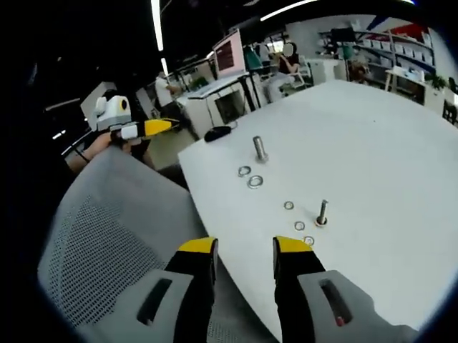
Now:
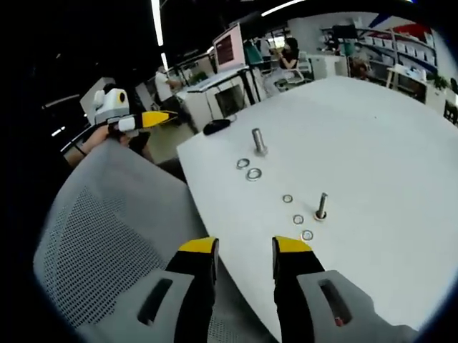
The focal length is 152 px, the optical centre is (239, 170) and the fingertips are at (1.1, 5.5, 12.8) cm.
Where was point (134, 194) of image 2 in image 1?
[136, 202]
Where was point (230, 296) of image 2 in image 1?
[233, 301]
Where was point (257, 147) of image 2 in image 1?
[258, 154]
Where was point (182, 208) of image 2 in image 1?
[184, 215]
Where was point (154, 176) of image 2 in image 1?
[155, 183]
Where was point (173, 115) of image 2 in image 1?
[175, 123]
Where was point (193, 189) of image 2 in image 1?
[195, 196]
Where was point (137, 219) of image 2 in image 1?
[139, 225]
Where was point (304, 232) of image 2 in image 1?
[306, 238]
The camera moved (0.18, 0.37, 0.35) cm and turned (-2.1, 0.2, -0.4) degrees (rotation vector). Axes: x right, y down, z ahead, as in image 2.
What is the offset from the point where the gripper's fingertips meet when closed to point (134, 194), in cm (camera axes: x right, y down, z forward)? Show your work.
Same point in image 1: (136, 202)
Lens distortion: too large to triangulate
Estimated depth ≈ 20.6 cm
Right of the camera ≈ -17.5 cm
Down from the camera ≈ 4.0 cm
Offset = (right, down, depth) − fingertips = (-17.5, 4.0, 20.6) − (1.1, 5.5, 12.8) = (-18.6, -1.5, 7.8) cm
Between the fingers? no
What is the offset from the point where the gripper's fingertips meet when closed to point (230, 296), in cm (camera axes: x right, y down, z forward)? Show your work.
Same point in image 1: (233, 301)
Lens distortion: too large to triangulate
Estimated depth ≈ 17.0 cm
Right of the camera ≈ -1.3 cm
Down from the camera ≈ 19.2 cm
Offset = (right, down, depth) − fingertips = (-1.3, 19.2, 17.0) − (1.1, 5.5, 12.8) = (-2.4, 13.7, 4.2) cm
Between the fingers? no
